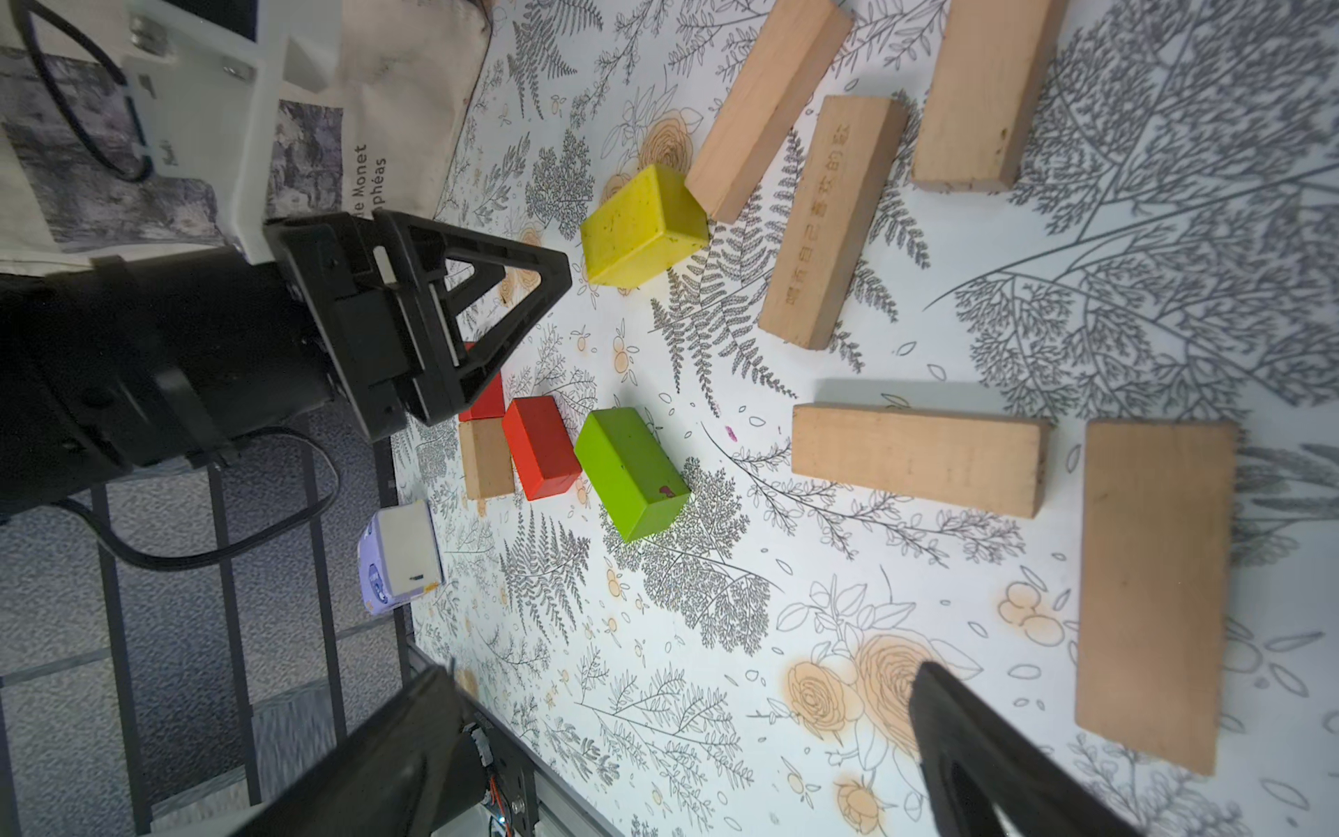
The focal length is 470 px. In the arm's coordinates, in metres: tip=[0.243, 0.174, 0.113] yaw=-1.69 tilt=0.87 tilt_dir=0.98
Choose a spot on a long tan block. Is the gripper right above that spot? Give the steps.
Long tan block: pixel (921, 460)
Going straight down, the gripper lands at: (896, 549)
Gap right in the image ≈ 0.011 m
Gap up in the image ≈ 0.034 m
Image right, in the arm's axes = (cos(yaw), sin(yaw)) = (cos(-1.69), sin(-1.69)) = (-0.119, -0.993)
Image up, in the arm's axes = (-sin(yaw), cos(yaw)) = (0.993, -0.119)
Move = gap right * image right + gap up * image up = 0.011 * (-0.119, -0.993) + 0.034 * (0.993, -0.119) = (0.032, -0.015) m
New position = tip + move = (0.243, 0.174) + (0.032, -0.015) = (0.275, 0.159) m
Distance to move = sqrt(0.032^2 + (-0.015)^2) = 0.035 m
Lined up (within 0.02 m)? 0.035 >= 0.02, so no
